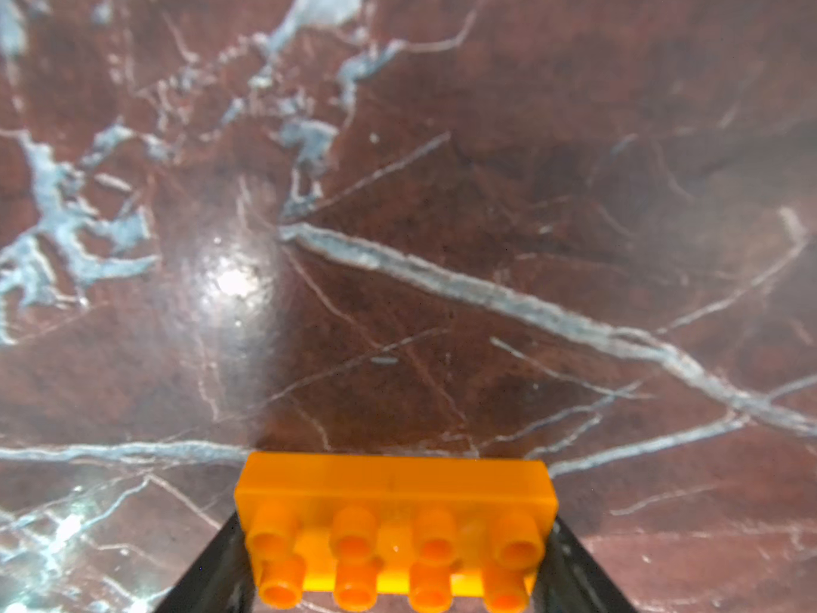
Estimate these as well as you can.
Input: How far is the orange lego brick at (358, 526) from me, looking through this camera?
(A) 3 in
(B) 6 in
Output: (A)
